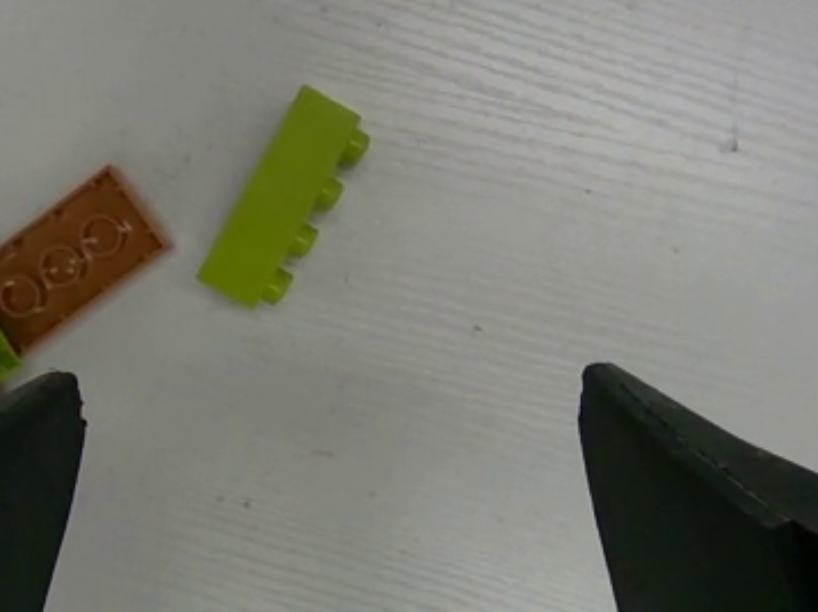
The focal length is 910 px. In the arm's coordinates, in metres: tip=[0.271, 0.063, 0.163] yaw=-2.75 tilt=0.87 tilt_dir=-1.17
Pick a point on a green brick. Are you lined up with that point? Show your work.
Green brick: pixel (318, 140)
Spot straight below the gripper: (354, 330)
Gap right in the picture ~ -0.008 m
Gap up in the picture ~ 0.056 m
Picture right, in the arm's axes = (cos(yaw), sin(yaw)) = (cos(-2.75), sin(-2.75)) = (-0.924, -0.382)
Picture up, in the arm's axes = (-sin(yaw), cos(yaw)) = (0.382, -0.924)
Move = gap right * picture right + gap up * picture up = -0.008 * (-0.924, -0.382) + 0.056 * (0.382, -0.924) = (0.029, -0.049) m
Target = tip + move = (0.271, 0.063) + (0.029, -0.049) = (0.300, 0.014) m
Length of the move = sqrt(0.029**2 + (-0.049)**2) = 0.057 m
Lined up (within 0.02 m)? 0.057 >= 0.02, so no
